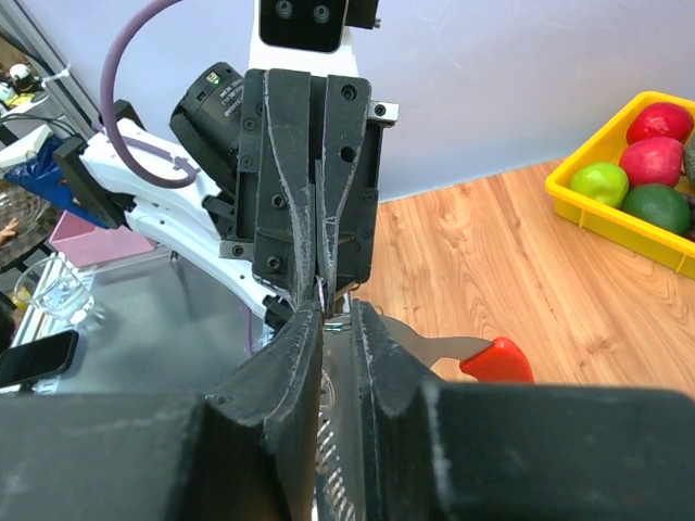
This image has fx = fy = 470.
Query: What distance separates the surface at (306, 160) from the camera, in mm? Return JSON.
Result: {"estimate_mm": 203}
Query: Let me know the depth of the surface at (573, 301). Give it in mm. Return JSON.
Result: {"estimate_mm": 584}
Query: Estimate depth: the surface at (0, 262). Give it in mm. Return JSON.
Result: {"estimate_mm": 1173}
Query: distance from camera to the surface at (307, 378), in mm? Return JSON.
Result: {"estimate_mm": 94}
Query: Check which of the surface at (516, 284) and the surface at (418, 193) is farther from the camera. Return JSON.
Result: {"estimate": "surface at (418, 193)"}
Query: How much distance separates the camera from the surface at (644, 26), in mm? Return JSON.
Result: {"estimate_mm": 648}
Query: Find the distance between the surface at (0, 262) and the surface at (644, 26). Give it in mm. Return JSON.
Result: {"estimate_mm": 1450}
